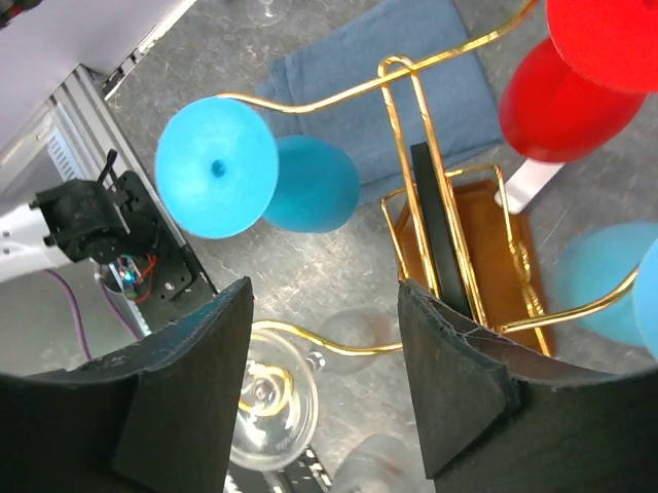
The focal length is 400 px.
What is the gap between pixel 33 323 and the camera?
2.064 ft

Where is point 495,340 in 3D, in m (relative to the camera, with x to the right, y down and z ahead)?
(0.038, 0.021, 0.090)

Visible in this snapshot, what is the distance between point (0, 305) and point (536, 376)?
828 mm

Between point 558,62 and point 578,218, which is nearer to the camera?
point 558,62

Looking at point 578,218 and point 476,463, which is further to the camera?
point 578,218

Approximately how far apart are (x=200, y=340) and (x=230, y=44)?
55.3 cm

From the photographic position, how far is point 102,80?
642mm

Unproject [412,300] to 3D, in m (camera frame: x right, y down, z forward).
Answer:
(0.026, 0.016, 0.123)

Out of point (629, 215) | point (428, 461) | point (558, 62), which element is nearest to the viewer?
point (428, 461)

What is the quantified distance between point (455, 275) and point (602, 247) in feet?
0.988

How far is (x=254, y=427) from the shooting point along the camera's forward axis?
0.670 ft

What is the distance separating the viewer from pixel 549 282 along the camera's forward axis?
402mm

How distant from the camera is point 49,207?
0.427 metres

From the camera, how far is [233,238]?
52.2 centimetres

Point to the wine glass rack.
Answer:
(436, 226)

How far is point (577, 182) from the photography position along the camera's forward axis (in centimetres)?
40.0

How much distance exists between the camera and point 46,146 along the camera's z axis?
2.106ft
